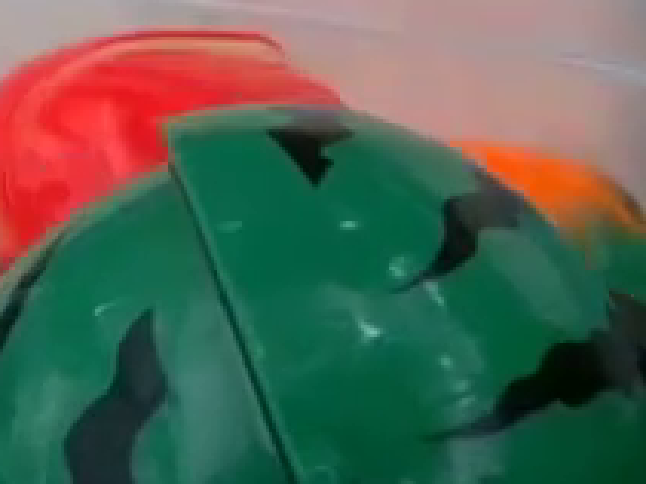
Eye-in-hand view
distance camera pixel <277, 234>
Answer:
7.3 cm, roughly.
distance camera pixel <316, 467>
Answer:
6.7 cm, roughly.
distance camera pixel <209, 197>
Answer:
7.4 cm, roughly.
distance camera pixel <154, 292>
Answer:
7.1 cm, roughly.
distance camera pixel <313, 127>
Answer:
8.1 cm, roughly.
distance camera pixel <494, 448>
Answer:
6.9 cm, roughly.
